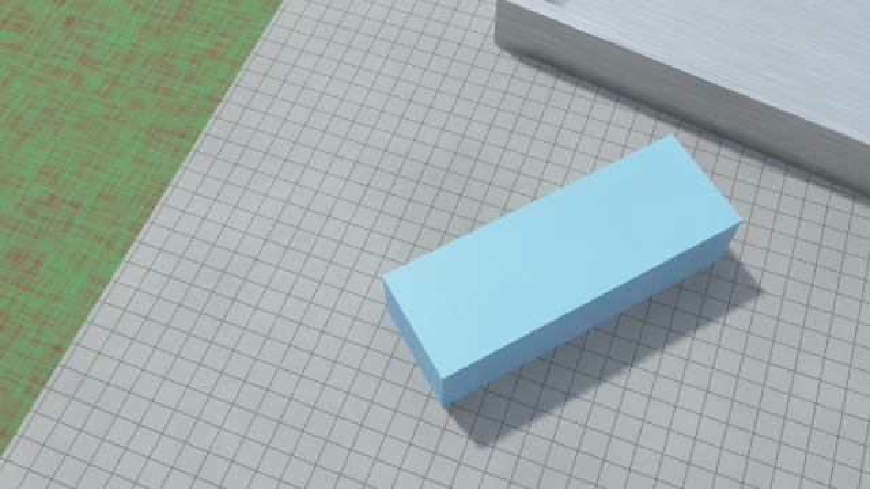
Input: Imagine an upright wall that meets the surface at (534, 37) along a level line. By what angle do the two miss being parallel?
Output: 0°.
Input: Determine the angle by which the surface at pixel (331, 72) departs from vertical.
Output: 90°.
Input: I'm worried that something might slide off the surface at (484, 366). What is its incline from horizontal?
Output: 90°.
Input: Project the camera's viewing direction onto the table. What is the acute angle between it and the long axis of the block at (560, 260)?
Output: 63°.
